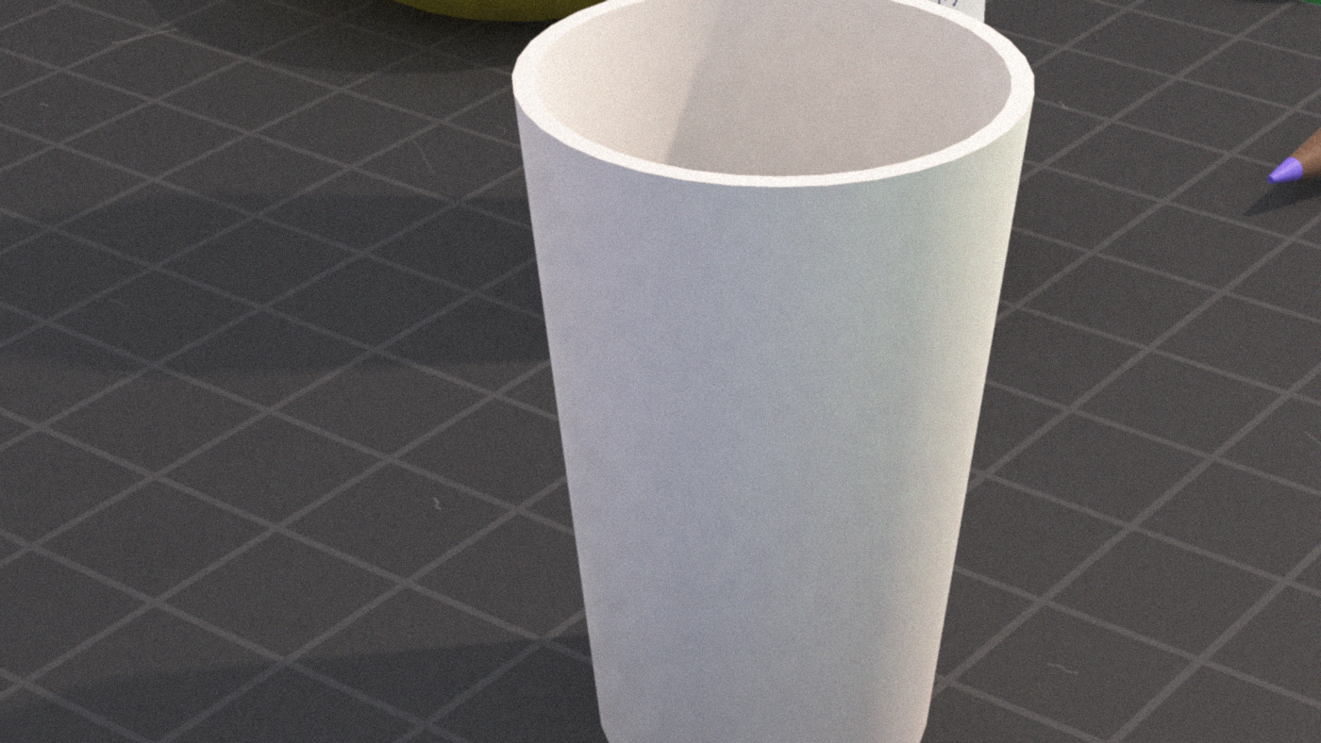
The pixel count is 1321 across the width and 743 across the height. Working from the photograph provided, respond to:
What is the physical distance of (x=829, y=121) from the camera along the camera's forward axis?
1.525ft

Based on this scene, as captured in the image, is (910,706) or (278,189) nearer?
(910,706)

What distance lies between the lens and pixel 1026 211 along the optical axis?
63.2 cm

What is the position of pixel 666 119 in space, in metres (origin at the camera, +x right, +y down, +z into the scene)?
(0.001, -0.037, 0.463)

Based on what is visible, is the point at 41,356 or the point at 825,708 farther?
the point at 41,356

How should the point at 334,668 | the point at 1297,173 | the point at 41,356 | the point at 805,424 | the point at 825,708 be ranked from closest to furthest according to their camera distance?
the point at 805,424
the point at 825,708
the point at 334,668
the point at 41,356
the point at 1297,173

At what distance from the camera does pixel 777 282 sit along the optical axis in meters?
0.41

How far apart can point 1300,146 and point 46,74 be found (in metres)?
0.27

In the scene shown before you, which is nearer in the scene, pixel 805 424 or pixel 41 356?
pixel 805 424

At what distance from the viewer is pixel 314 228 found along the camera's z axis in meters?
0.63

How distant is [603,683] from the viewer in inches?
18.34

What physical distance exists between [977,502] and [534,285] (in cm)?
11.2

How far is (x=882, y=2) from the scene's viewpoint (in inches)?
17.90

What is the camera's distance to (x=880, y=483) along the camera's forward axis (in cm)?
43.0

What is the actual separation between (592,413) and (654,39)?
0.06 meters

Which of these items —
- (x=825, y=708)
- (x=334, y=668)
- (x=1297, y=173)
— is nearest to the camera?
(x=825, y=708)

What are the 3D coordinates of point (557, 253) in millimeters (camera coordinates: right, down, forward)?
(-14, -16, 425)

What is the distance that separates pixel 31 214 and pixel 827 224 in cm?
27.2

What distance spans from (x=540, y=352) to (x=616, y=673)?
13.1cm

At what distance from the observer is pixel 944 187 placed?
408mm

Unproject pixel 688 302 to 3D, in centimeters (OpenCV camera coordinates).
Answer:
(0.4, -0.9, 41.1)

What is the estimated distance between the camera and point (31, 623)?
0.50 meters

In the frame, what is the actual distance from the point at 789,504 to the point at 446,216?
217 millimetres
